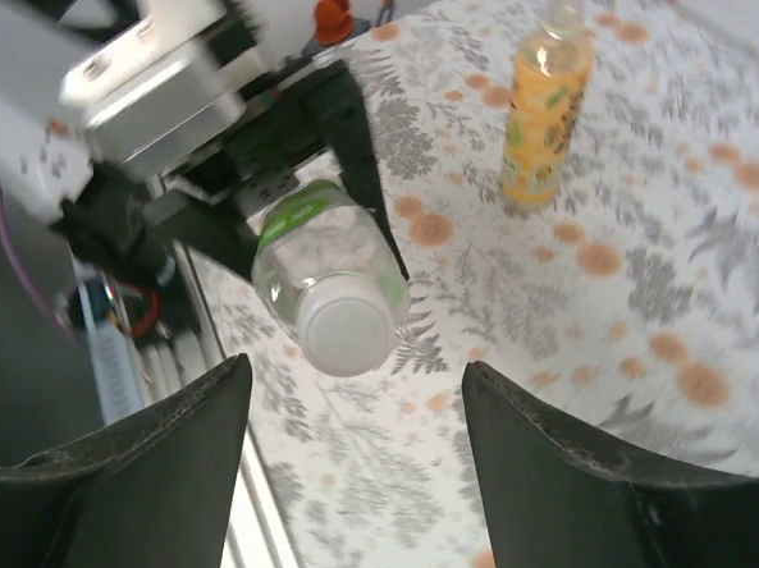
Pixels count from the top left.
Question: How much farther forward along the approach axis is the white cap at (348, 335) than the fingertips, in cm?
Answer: 1.7

